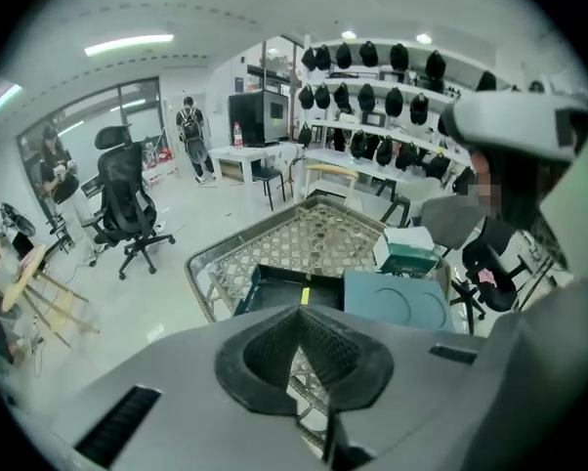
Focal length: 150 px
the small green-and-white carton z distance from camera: 32 cm
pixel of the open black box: (272, 291)
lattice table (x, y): (312, 235)
